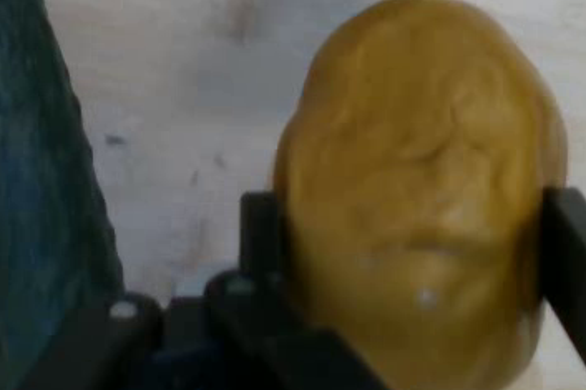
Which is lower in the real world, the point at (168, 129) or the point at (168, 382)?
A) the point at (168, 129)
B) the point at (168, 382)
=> A
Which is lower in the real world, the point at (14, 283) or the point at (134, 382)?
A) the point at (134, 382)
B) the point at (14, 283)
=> B
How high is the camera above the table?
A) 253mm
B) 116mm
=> A
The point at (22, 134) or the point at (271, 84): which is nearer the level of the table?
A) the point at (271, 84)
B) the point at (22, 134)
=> A
